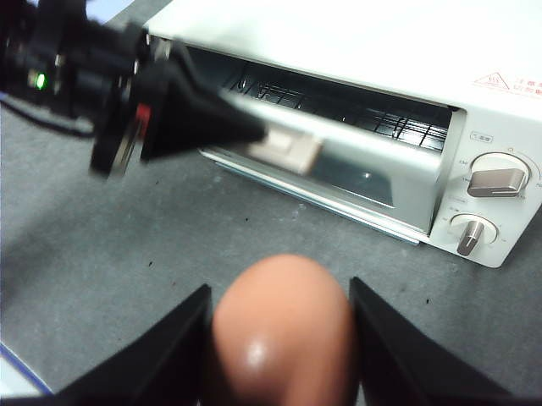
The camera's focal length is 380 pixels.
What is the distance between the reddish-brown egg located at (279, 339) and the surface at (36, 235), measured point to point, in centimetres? 50.7
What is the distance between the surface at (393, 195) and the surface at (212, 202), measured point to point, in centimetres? 22.8
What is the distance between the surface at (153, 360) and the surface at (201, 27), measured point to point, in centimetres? 32.3
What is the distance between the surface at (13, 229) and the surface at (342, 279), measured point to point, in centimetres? 42.9
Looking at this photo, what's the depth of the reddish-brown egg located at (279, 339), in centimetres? 8.6
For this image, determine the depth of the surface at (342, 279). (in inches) 15.4
